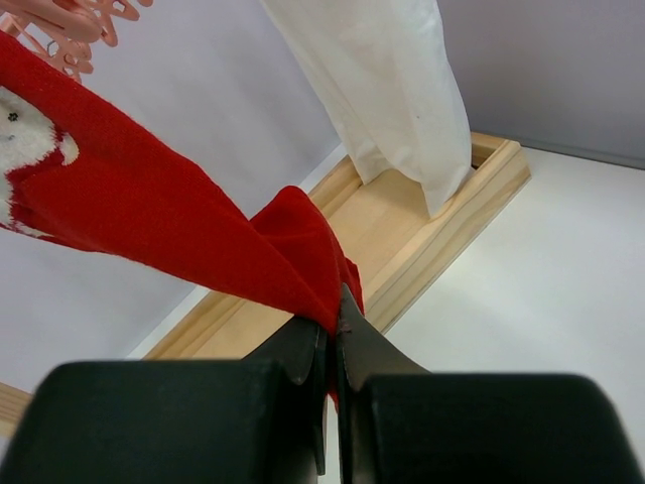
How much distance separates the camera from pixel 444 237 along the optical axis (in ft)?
1.30

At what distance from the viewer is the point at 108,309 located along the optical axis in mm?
675

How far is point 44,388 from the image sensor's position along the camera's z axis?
0.03 m

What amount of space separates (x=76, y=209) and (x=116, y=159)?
0.02m

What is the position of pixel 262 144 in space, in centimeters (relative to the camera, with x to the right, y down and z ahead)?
(-11.5, -17.2, 69.2)

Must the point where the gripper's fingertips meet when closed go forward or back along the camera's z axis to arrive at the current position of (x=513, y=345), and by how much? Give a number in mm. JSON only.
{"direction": "forward", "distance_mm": 176}

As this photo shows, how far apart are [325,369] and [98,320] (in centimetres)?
71.8

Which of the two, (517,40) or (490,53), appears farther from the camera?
(490,53)

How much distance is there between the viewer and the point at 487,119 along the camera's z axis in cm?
53.3

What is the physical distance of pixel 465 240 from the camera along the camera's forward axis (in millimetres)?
412

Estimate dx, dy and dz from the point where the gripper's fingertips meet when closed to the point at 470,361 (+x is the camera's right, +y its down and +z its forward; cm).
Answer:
(12.2, 8.4, 19.0)

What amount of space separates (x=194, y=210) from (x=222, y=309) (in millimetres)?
479

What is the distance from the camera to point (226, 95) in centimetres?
63.4

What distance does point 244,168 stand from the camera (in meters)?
0.69

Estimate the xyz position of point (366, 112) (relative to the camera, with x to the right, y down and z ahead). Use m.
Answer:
(0.046, -0.156, 0.470)

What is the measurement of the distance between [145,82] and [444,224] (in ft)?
1.58

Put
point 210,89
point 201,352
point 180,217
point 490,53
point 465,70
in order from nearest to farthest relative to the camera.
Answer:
point 180,217 → point 490,53 → point 465,70 → point 201,352 → point 210,89

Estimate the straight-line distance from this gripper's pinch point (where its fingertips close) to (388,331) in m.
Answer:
0.28

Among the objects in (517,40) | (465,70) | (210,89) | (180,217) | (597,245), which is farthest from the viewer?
(210,89)

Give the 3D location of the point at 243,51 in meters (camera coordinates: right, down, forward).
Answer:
(-0.134, -0.303, 0.622)

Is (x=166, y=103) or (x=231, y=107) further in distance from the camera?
(x=231, y=107)

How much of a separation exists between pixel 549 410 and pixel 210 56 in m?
0.68

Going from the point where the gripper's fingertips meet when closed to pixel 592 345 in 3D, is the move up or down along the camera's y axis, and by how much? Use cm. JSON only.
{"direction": "down", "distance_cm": 5.8}

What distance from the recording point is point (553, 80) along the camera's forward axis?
0.41 metres

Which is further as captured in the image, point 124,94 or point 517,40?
point 124,94

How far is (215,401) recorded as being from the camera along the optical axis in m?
0.03

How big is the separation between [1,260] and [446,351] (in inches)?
25.06
